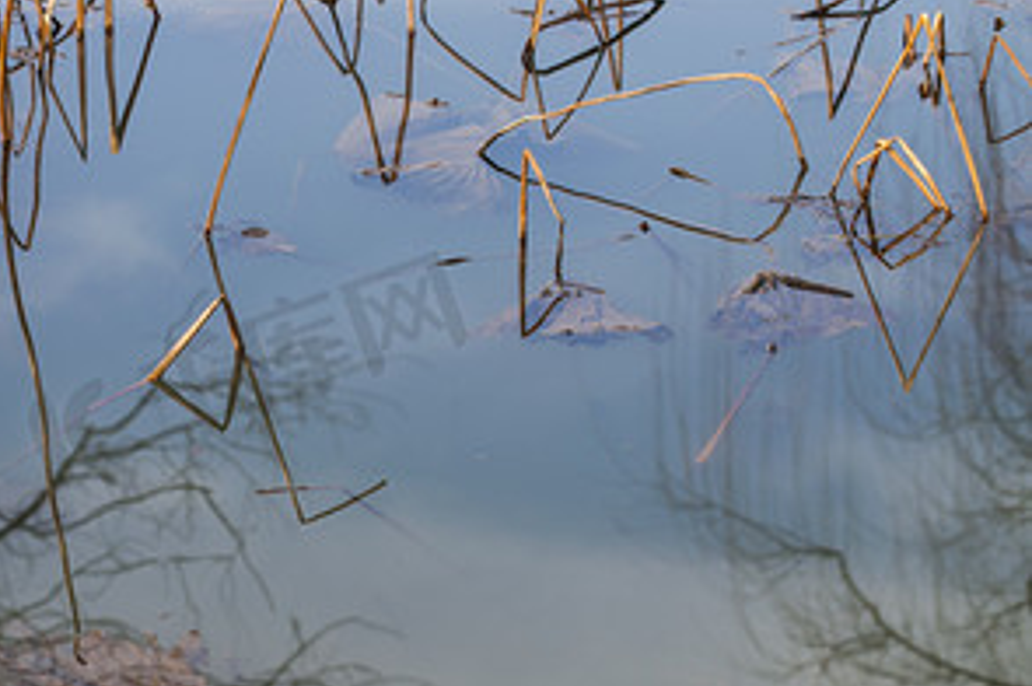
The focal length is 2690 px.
Input: Tell me how far into the scene the surface at (285,383) sits, measured from the camera. Measure in metres.
Output: 3.36 m
Input: Can you estimate how far the dry reed stalk at (662,89) is from the surface at (599,54) (metres)?
Output: 0.30 m
Input: Given the surface at (152,456) and the dry reed stalk at (662,89), return the one farther from the camera.
Output: the dry reed stalk at (662,89)
